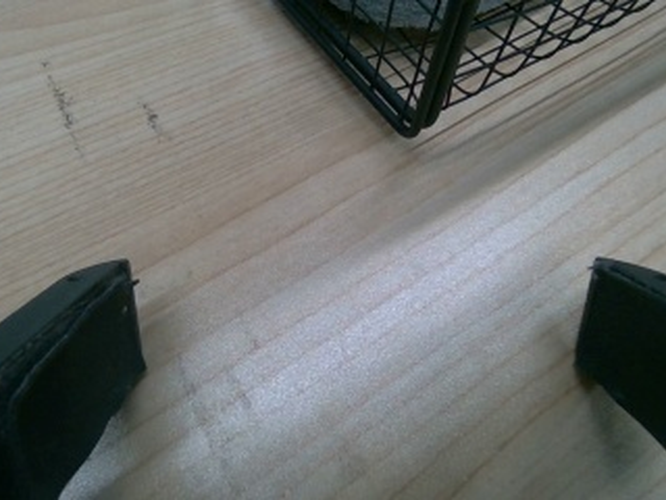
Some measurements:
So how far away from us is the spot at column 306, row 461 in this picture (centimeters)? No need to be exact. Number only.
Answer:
9
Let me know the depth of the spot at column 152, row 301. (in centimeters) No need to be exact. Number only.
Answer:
10
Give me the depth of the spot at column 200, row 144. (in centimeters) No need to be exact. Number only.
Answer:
12
